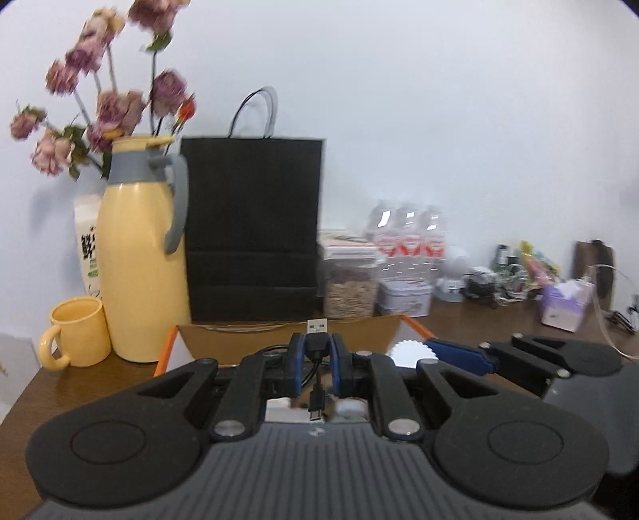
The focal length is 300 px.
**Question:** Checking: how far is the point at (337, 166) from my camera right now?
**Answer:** The depth is 60.8 centimetres.

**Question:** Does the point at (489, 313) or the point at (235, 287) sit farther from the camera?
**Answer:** The point at (489, 313) is further.

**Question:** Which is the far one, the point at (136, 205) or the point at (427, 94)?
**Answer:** The point at (427, 94).

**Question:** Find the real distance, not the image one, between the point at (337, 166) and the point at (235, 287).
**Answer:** I'd say 32.6 centimetres.

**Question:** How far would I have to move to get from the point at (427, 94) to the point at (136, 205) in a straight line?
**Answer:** 65.3 centimetres or so.

